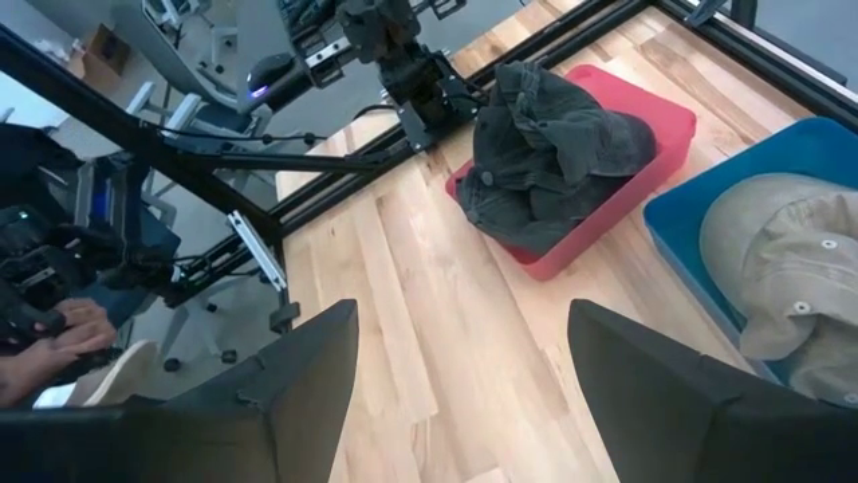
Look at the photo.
1. How far past the fingertips, in the pointing direction, is the dark hat at (557, 148), in centimetres?
The forward distance from the fingertips along the approach axis to the dark hat at (557, 148) is 35.4 cm.
2. Based on this wrist cam shot, is the tan hat at (791, 269) left of where the TCP is now?
No.
3. Determine whether the dark hat at (557, 148) is positioned to the right of the gripper in the frame.
Yes.
4. Would the tan hat at (791, 269) remain out ahead of the end effector after it moves 10 cm forward?
Yes.
